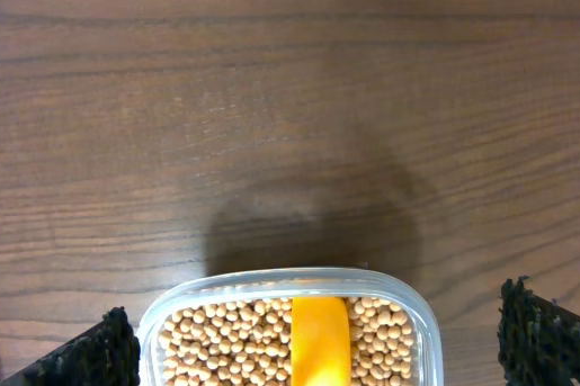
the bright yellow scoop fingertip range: 99 mm
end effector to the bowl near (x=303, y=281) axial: 77 mm
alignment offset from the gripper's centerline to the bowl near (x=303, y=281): left 1 mm / down 41 mm
